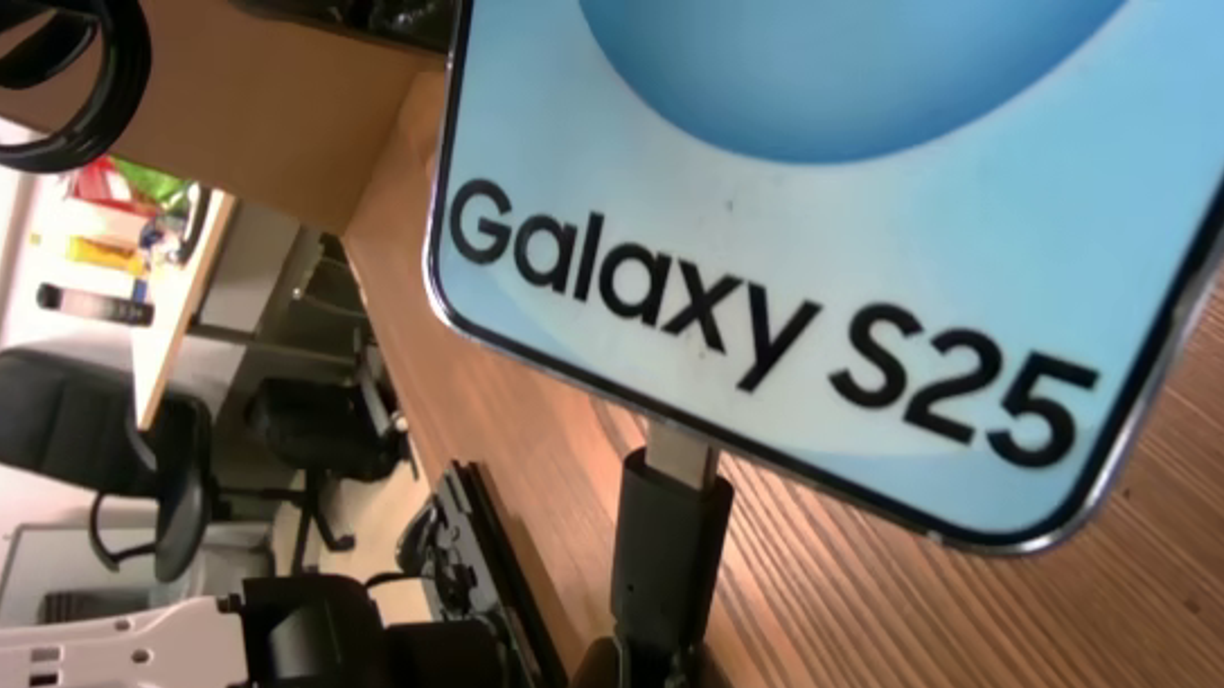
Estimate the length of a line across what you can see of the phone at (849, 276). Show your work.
Physical span ~ 6.9 cm
Opposite edges: (427, 276), (1211, 276)
Apparent span = 1211 - 427 = 784 px
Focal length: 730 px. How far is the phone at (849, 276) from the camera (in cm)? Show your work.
Depth = focal length * physical span / apparent span = 730 * 6.9 / 784 = 6.4 cm
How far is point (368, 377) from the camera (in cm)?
231.3
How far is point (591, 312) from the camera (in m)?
0.071
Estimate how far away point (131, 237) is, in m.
1.880
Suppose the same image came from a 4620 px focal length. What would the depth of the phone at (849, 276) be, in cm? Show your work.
Depth = focal length * physical span / apparent span = 4620 * 6.9 / 784 = 40.7 cm
